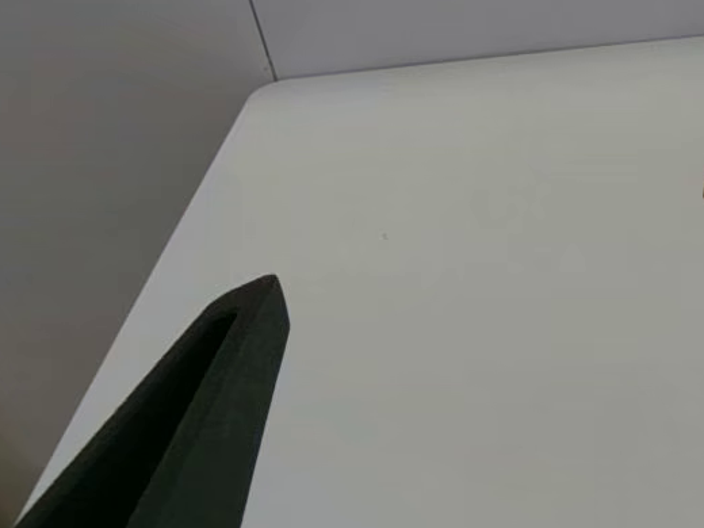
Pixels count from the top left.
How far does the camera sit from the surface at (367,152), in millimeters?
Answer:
636 mm
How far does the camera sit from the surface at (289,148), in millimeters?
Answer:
664 mm
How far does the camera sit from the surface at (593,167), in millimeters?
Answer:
553 mm
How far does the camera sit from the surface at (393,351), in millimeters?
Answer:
451 mm
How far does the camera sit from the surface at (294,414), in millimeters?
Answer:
431 mm
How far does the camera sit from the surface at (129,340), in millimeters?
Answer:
513 mm
